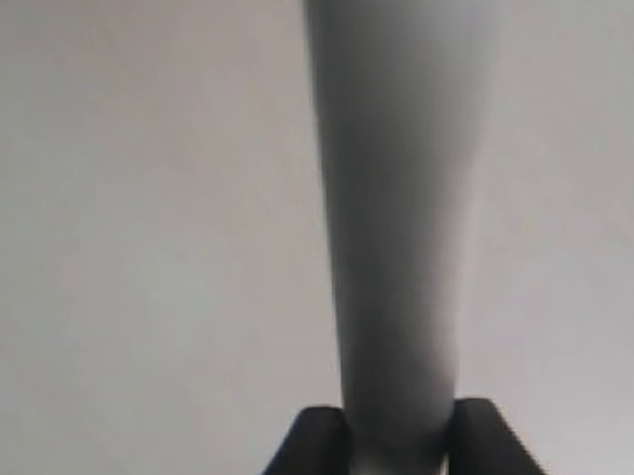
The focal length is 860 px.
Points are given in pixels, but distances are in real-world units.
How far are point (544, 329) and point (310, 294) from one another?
92mm

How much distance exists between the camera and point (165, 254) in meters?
0.295

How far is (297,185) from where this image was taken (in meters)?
0.298

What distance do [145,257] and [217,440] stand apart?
0.072 metres

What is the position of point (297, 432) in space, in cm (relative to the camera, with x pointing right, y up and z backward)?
(-0.2, -2.4, -10.8)

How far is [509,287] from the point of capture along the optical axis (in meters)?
0.318

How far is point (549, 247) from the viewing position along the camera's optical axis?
31.7cm

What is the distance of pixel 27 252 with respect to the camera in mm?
288

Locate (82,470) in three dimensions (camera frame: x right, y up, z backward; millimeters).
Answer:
(-80, -80, -306)

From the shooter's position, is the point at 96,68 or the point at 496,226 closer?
the point at 96,68

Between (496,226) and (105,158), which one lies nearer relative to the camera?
(105,158)

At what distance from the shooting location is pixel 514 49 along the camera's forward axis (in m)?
0.299

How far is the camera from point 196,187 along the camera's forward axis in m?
0.292

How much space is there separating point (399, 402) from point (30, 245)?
0.200 meters

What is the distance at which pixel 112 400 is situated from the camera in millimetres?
303

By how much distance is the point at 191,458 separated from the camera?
31.2 cm

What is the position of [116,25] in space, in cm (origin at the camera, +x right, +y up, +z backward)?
(-6.3, 6.7, -27.7)

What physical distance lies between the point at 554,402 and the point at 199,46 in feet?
0.617

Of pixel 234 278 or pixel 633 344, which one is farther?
pixel 633 344

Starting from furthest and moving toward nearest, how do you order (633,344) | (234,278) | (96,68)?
(633,344) > (234,278) > (96,68)

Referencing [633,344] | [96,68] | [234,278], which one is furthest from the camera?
[633,344]

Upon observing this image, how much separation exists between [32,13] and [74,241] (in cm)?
7.3

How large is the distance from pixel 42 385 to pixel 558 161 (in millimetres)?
196
